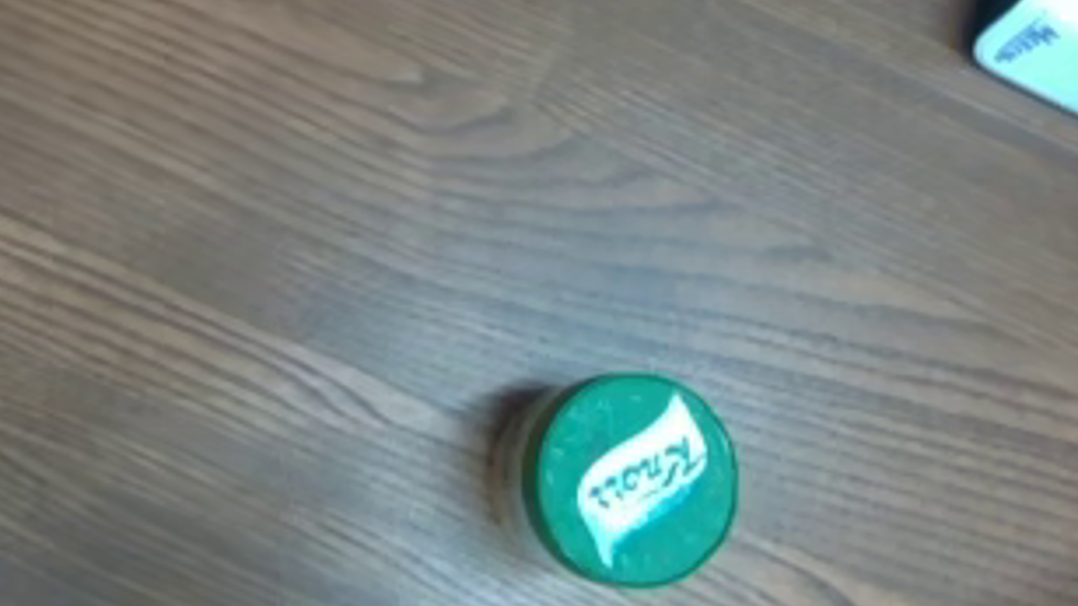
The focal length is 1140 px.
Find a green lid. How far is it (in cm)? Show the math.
Position in the image: (628, 450)
Edges: (523, 481), (736, 481)
Span in the image = 736 - 523 = 213 px
True span ≈ 6.8 cm
Depth = focal length * true span / span in the image = 1140 * 6.8 / 213 = 36.4 cm
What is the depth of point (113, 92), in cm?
43.8
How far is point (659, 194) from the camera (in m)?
0.470
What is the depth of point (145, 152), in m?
0.434
